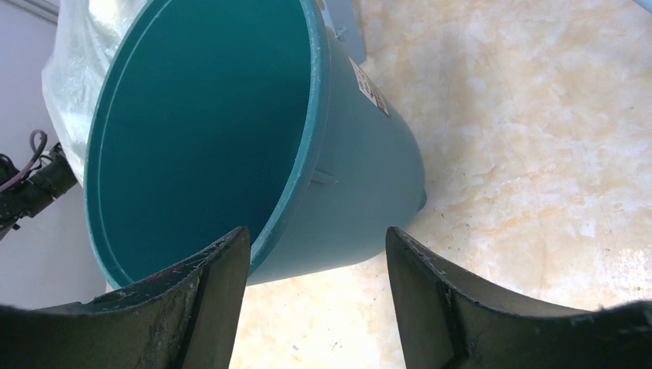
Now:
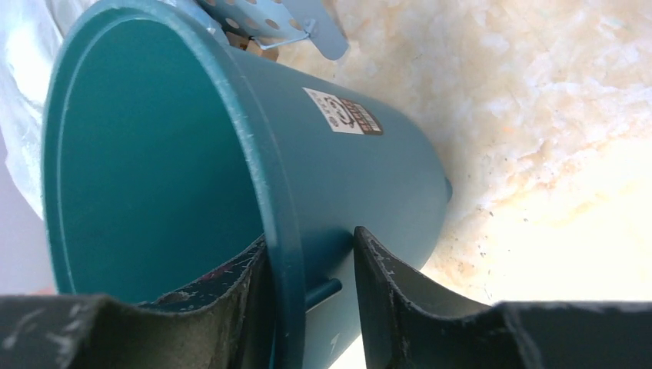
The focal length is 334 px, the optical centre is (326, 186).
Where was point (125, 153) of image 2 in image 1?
[173, 70]
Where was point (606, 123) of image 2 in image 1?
[541, 160]
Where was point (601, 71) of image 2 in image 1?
[545, 121]
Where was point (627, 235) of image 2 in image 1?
[538, 249]
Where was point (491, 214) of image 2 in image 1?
[442, 215]
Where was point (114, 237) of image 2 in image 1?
[140, 132]
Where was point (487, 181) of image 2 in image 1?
[446, 188]
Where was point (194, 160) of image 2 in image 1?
[221, 99]
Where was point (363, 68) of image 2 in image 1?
[372, 80]
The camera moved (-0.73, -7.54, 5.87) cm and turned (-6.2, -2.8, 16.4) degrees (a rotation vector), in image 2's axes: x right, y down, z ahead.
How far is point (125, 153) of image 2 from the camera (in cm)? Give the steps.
Match in image 1: (173, 70)
Lens distortion: small
Without the rotation = (173, 70) rotated by (6.2, 2.8, -16.4) degrees = (155, 79)
Disparity in y = 79 - 153 = -74 px
Pixels from centre = 79 - 186 = -107 px
Depth = (focal length · move down - pixels from centre · move ahead) / disparity = (334 · (-7.54) - (-107) · 5.87) / (-74) = (-2518.36 - (-628.09)) / (-74) = -1890.27 / (-74) = 25.5 cm
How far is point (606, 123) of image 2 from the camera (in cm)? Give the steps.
Match in image 1: (541, 160)
Lens distortion: small
Without the rotation = (541, 160) rotated by (6.2, 2.8, -16.4) degrees = (548, 56)
Disparity in y = 56 - 123 = -67 px
Pixels from centre = 56 - 186 = -130 px
Depth = (focal length · move down - pixels from centre · move ahead) / disparity = (334 · (-7.54) - (-130) · 5.87) / (-67) = (-2518.36 - (-763.1)) / (-67) = -1755.26 / (-67) = 26.2 cm
